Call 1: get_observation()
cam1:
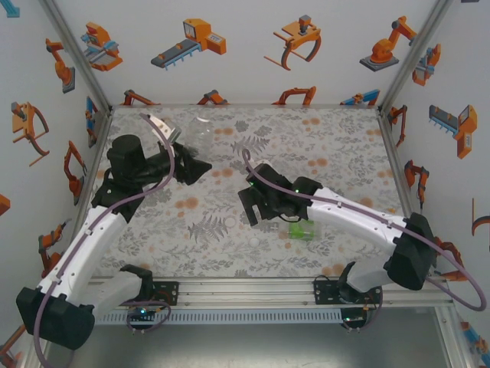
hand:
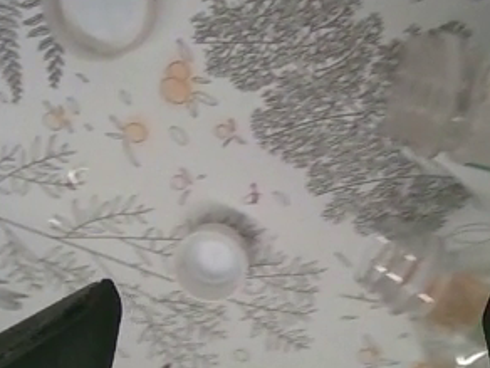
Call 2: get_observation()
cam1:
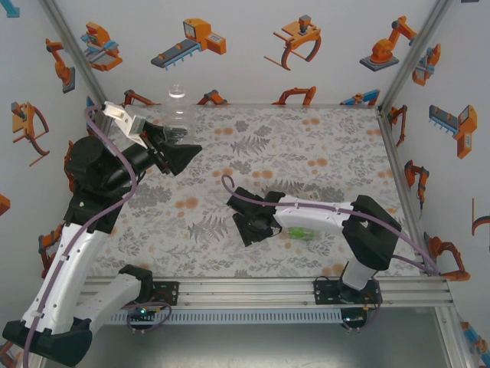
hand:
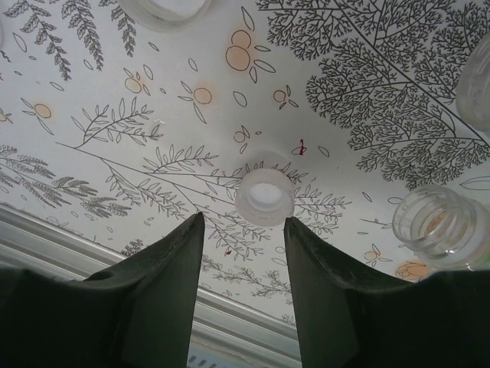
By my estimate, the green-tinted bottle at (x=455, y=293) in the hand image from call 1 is 26.8cm from the camera.
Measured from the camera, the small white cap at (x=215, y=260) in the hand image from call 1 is 27.2cm away.
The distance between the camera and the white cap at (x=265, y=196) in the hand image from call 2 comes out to 15.9cm.
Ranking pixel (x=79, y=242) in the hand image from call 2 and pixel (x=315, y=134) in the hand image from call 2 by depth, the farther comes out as pixel (x=79, y=242) in the hand image from call 2.
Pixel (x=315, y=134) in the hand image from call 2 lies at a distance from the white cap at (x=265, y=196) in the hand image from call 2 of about 4.1cm.
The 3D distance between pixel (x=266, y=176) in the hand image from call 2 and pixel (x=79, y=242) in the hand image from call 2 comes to 15.4cm.
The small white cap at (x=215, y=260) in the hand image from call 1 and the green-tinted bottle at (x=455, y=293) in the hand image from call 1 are 10.1cm apart.
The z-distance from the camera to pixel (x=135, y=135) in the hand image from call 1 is 27.3cm.
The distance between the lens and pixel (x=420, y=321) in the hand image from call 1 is 27.4cm.
